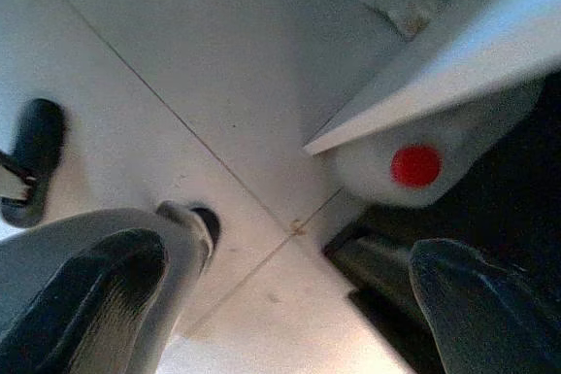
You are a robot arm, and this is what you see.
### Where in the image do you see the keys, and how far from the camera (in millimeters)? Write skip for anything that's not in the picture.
skip

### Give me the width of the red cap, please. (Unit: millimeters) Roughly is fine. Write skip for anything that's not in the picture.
Best guess: 48mm.

